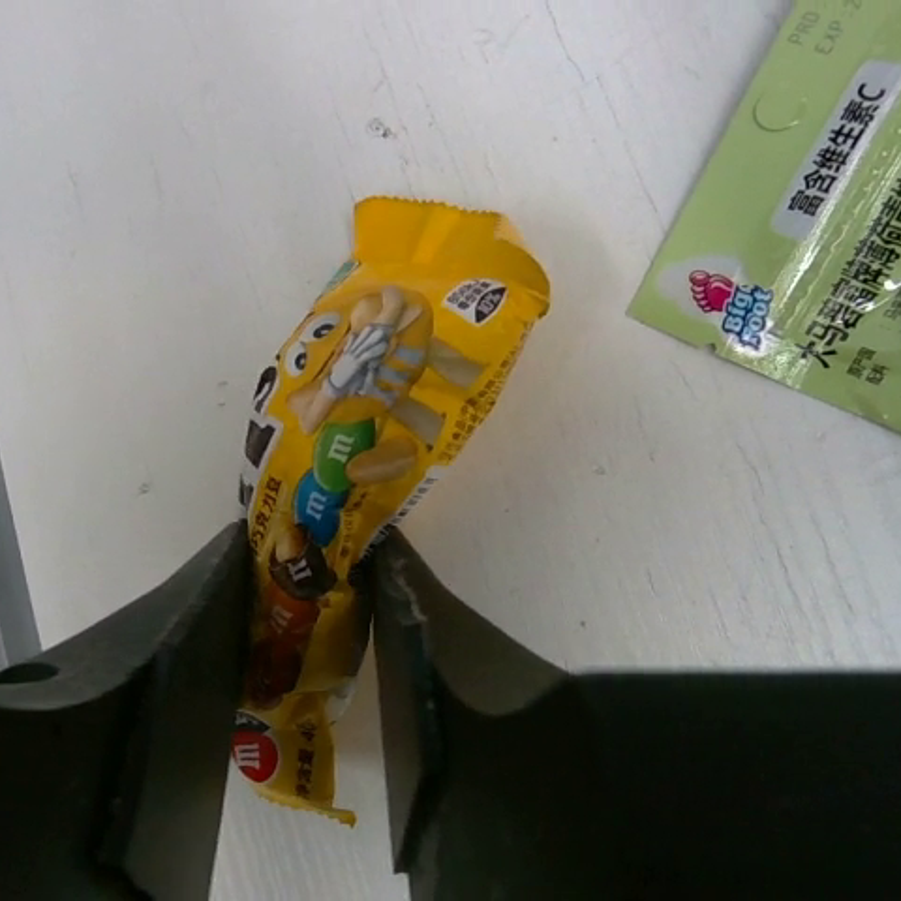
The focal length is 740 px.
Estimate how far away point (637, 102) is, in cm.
14.7
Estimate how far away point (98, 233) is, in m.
0.201
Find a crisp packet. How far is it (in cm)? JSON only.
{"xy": [387, 376], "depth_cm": 11.4}
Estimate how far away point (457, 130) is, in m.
0.161
